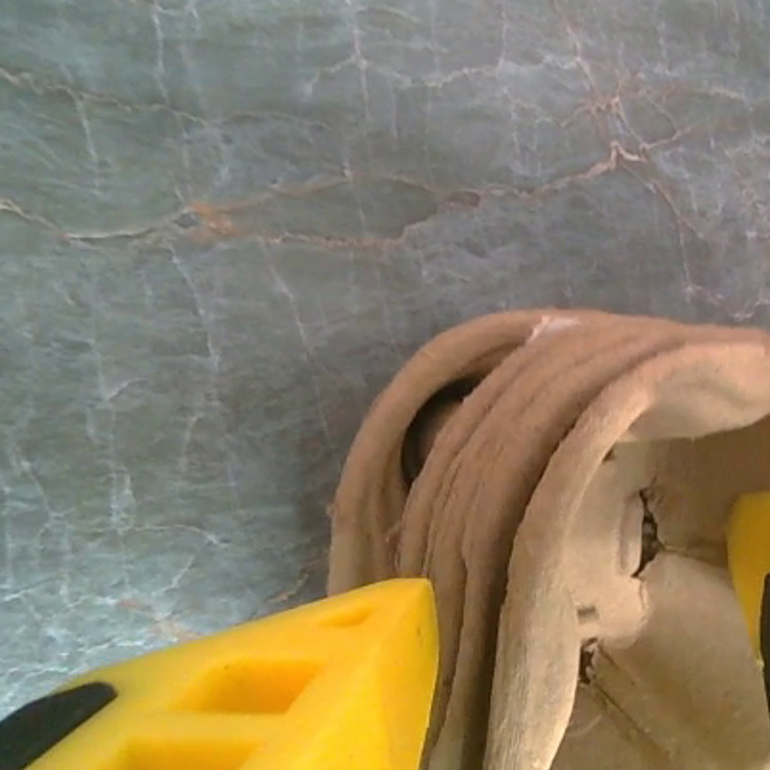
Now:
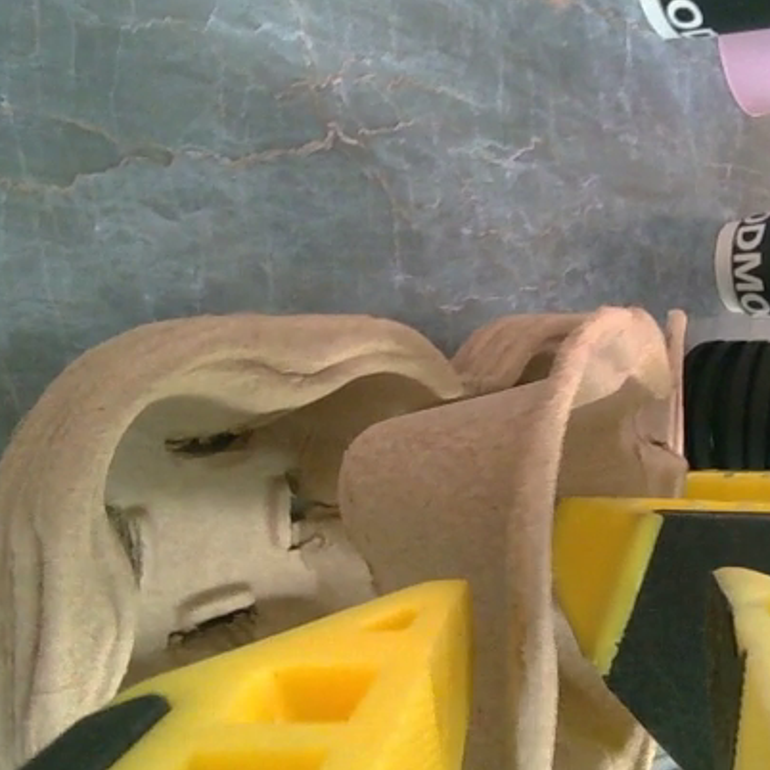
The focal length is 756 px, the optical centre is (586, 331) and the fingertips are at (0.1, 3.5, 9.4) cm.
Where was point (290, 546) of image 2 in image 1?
[635, 571]
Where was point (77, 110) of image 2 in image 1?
[401, 167]
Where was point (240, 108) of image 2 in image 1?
[531, 141]
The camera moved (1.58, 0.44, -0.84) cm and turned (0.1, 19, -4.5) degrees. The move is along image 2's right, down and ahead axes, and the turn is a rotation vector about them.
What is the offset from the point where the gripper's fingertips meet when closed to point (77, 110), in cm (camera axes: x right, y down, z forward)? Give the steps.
In image 1: (401, 167)
Lens distortion: too large to triangulate
Estimated depth: about 18.0 cm
Right of the camera: about -12.3 cm
Down from the camera: about -5.3 cm
From the fingertips = (right, down, depth) - fingertips = (-12.3, -5.3, 18.0) - (0.1, 3.5, 9.4) = (-12.4, -8.8, 8.6) cm
Is that point where the fingertips would close? no
